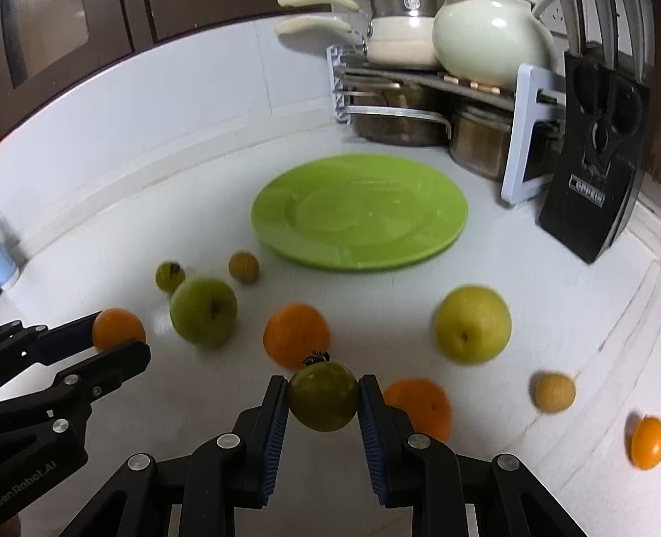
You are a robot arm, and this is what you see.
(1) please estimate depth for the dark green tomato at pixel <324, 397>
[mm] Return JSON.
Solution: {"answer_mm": 103}
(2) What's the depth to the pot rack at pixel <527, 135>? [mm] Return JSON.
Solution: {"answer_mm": 236}
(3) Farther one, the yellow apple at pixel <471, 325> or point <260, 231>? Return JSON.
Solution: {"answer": "point <260, 231>"}
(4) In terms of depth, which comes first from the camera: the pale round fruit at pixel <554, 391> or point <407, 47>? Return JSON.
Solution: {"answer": "pale round fruit at pixel <554, 391>"}
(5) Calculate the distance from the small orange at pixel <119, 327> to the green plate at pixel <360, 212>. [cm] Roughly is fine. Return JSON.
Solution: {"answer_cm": 25}
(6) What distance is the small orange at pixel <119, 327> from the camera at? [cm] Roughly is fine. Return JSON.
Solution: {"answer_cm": 12}
